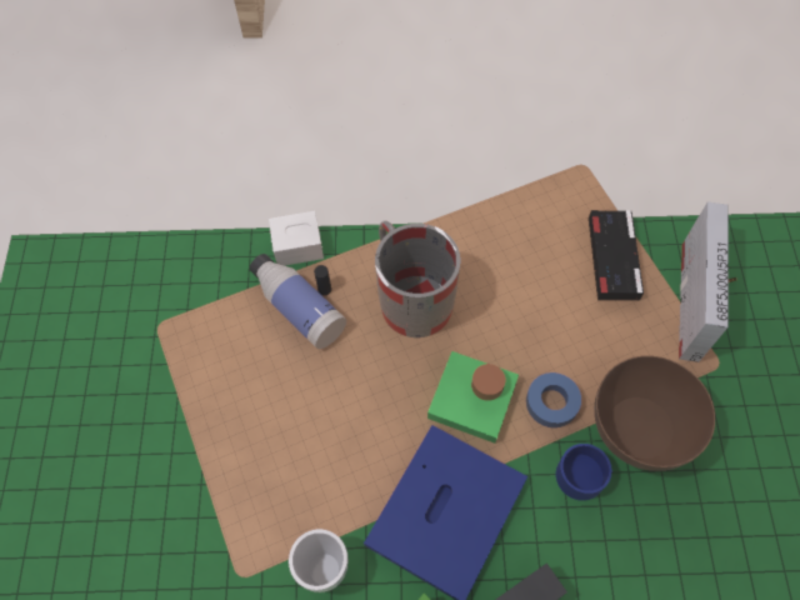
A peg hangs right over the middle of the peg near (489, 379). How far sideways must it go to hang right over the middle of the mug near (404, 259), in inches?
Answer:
6 inches
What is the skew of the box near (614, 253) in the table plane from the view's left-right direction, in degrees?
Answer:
89°
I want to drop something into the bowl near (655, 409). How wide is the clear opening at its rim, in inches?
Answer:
5 inches
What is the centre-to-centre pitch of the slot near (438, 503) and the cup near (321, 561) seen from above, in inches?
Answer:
6 inches
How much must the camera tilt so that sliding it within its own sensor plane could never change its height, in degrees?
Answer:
27°
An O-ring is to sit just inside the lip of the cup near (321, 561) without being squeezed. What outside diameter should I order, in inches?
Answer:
2 inches
